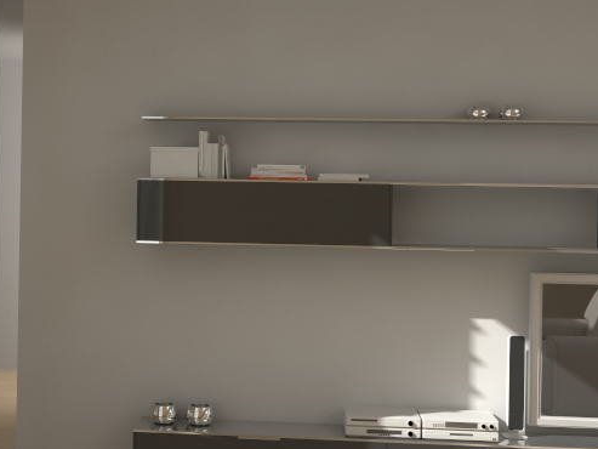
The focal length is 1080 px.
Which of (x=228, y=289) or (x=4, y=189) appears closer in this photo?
(x=228, y=289)

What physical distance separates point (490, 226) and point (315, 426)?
130cm

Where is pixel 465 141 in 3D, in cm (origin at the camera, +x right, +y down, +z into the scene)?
(81, -41, 537)

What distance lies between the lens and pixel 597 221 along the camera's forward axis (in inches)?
212

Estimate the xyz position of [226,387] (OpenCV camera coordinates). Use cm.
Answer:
(-37, 81, 541)

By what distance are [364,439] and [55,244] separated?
5.90 feet

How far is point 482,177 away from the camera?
17.6ft

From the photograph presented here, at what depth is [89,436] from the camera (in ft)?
17.8

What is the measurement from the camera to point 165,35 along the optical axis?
535 centimetres

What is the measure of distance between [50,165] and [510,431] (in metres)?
2.60

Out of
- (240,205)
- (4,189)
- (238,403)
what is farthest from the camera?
(4,189)

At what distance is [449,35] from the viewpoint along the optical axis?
17.6ft

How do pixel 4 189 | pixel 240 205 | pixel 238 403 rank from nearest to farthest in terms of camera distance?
pixel 240 205
pixel 238 403
pixel 4 189

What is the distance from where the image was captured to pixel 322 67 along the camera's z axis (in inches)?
211

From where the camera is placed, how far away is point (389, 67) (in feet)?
17.6

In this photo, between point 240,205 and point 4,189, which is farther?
point 4,189

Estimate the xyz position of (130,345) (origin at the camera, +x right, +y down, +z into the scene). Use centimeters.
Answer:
(-85, 61, 540)

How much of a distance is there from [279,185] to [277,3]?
3.14ft

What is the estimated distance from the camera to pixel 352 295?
539cm

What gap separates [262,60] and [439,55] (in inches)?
34.1

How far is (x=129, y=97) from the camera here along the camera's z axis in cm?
536

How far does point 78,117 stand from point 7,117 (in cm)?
406

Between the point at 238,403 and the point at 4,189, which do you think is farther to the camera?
the point at 4,189
